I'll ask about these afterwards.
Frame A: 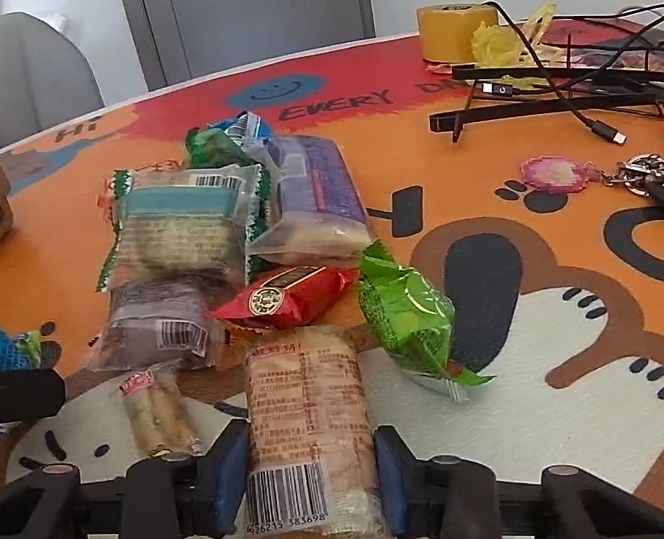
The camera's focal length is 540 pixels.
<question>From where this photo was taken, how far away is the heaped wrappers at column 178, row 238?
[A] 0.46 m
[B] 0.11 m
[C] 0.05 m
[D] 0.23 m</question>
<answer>D</answer>
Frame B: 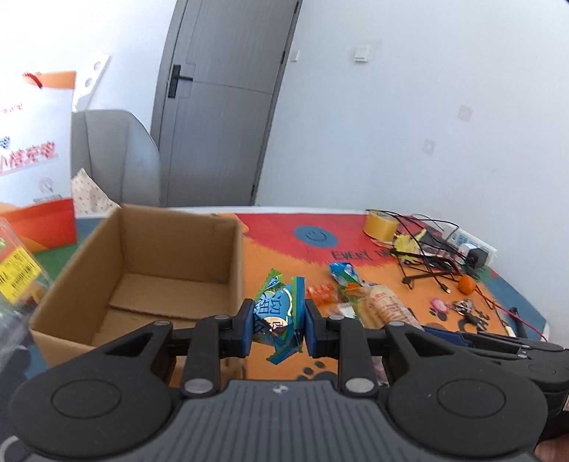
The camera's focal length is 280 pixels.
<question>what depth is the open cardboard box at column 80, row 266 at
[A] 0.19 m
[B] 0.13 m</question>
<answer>A</answer>
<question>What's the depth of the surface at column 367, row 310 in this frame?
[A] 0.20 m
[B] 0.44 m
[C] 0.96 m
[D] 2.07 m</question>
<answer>A</answer>
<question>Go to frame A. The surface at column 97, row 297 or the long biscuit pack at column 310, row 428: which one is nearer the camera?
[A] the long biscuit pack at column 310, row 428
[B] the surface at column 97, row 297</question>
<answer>A</answer>
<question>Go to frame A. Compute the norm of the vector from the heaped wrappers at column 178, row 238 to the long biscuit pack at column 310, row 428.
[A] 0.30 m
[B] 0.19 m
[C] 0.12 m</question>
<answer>C</answer>
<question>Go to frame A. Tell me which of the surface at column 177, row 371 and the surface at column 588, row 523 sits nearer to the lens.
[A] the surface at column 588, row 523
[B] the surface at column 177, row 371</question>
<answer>A</answer>
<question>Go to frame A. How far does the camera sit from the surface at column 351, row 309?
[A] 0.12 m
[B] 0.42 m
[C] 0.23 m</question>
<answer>C</answer>
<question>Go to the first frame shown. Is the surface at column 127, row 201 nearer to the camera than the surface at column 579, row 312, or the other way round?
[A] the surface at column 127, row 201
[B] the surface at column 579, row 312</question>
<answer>B</answer>
